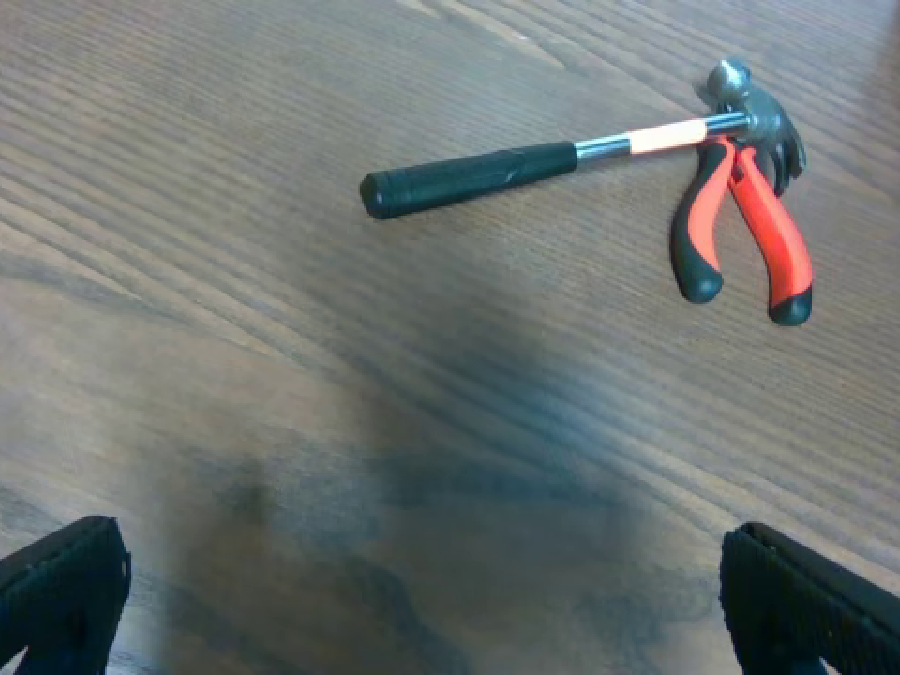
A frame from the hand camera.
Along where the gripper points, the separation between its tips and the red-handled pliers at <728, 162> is 0.18 m.
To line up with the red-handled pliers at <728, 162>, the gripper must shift right.
